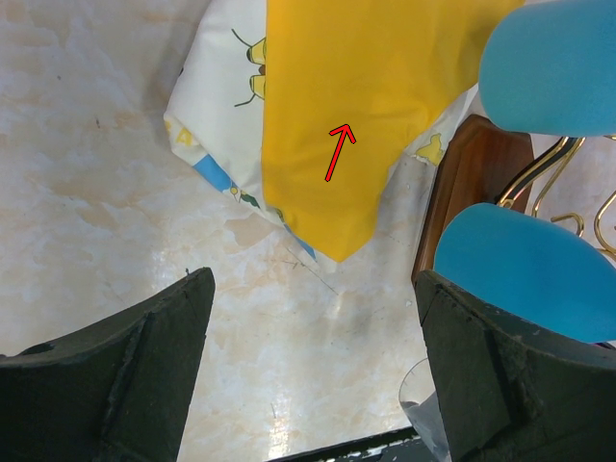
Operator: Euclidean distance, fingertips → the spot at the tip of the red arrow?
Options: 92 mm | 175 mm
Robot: 175 mm
